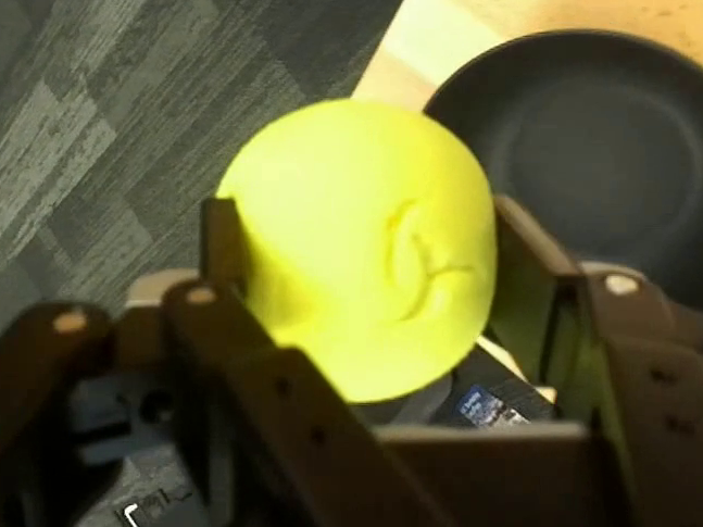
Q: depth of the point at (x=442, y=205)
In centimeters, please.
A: 15.7 cm.
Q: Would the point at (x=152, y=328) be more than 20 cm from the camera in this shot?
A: No.
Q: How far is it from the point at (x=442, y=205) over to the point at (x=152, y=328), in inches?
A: 2.5 in.
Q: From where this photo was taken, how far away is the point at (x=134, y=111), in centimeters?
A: 174.4 cm.
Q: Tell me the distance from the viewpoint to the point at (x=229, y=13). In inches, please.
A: 59.7 in.
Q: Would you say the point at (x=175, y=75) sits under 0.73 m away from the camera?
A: No.
